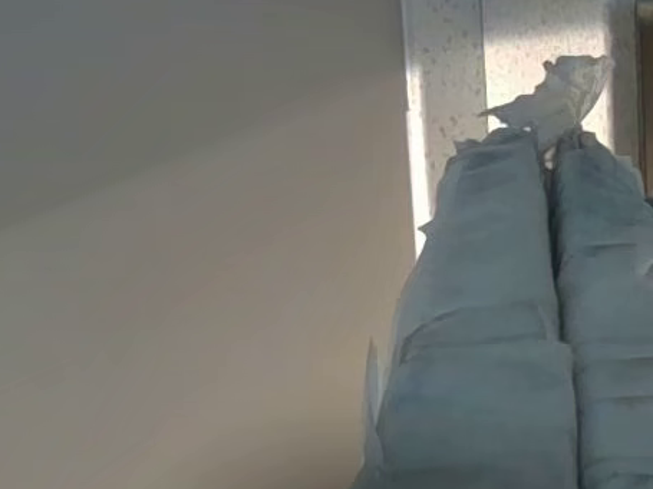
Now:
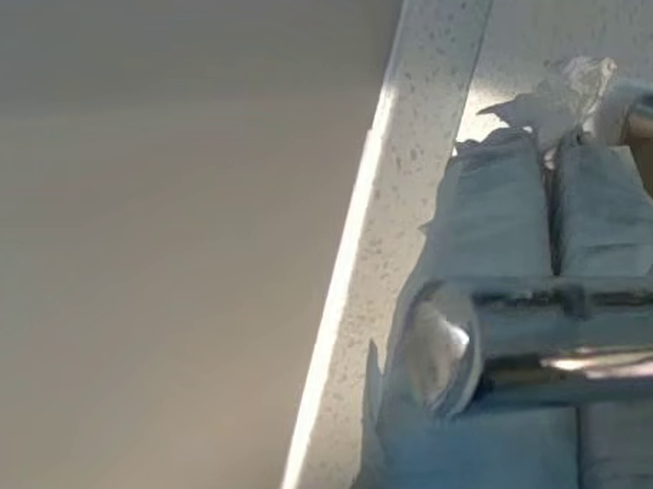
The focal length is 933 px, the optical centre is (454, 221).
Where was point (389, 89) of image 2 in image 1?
[413, 69]
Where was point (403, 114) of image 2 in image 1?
[433, 86]
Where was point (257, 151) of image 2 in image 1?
[314, 161]
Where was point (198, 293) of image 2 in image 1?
[303, 304]
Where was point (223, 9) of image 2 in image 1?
[245, 45]
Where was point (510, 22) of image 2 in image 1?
out of view
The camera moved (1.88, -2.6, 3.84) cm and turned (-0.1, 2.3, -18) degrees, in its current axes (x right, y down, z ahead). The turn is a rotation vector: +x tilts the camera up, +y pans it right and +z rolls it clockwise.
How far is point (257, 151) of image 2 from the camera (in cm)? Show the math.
Match in image 1: (314, 161)
Lens distortion: small
Without the rotation = (314, 161) rotated by (0.1, -2.3, 18) degrees = (302, 113)
Shift in x = 302 − 257 = 45 px
Pixels from centre = 302 − 454 = -152 px
Depth = (focal length × move right − pixels from centre × move ahead) / shift = (933 × 1.88 − (-152) × 3.84) / 45 = (1754.04 − (-583.68)) / 45 = 2337.72 / 45 = 51.9 cm
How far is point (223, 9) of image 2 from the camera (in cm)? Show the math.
Match in image 1: (245, 45)
Lens distortion: small
Without the rotation = (245, 45) rotated by (0.1, -2.3, 18) degrees = (272, -21)
Shift in x = 272 − 223 = 49 px
Pixels from centre = 272 − 454 = -182 px
Depth = (focal length × move right − pixels from centre × move ahead) / shift = (933 × 1.88 − (-182) × 3.84) / 49 = (1754.04 − (-698.88)) / 49 = 2452.92 / 49 = 50.1 cm
